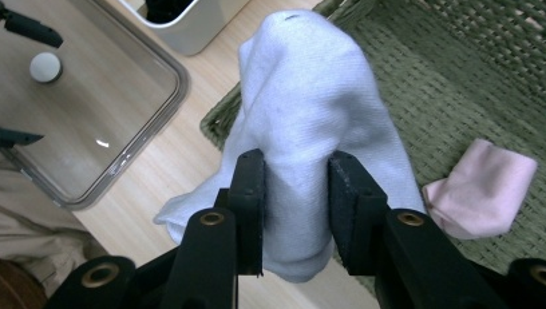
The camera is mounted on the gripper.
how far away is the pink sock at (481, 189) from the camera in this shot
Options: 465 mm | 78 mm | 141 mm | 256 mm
256 mm

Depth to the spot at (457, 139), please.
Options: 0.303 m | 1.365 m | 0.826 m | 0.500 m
0.303 m

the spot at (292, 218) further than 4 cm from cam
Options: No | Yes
Yes

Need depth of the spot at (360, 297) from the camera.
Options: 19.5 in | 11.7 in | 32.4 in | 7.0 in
11.7 in

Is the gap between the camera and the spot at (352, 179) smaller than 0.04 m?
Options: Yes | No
No

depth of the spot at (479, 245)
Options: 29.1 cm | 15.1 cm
29.1 cm

